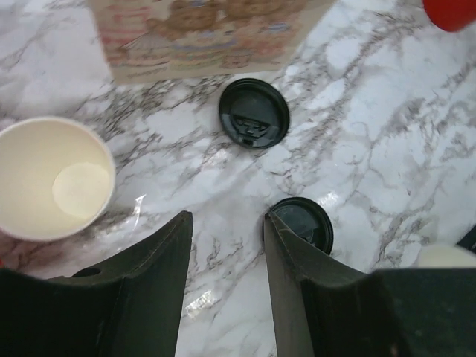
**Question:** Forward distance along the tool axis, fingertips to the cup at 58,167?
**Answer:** 11.5cm

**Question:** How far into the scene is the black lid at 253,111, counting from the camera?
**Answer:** 36.7cm

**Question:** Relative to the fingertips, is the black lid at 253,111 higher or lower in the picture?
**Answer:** higher

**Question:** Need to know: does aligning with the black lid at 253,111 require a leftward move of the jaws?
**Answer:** no

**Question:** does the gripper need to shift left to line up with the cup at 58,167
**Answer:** yes

